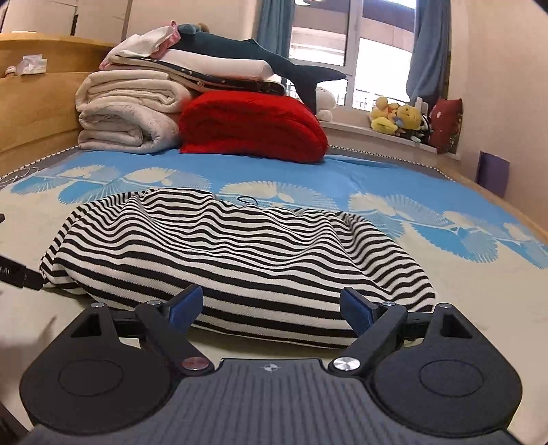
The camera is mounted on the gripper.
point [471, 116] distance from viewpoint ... 1113 millimetres
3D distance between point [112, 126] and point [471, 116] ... 1957 millimetres
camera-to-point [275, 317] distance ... 200 millimetres
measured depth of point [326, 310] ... 204 millimetres
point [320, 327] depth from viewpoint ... 199 millimetres
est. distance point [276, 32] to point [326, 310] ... 2095 millimetres
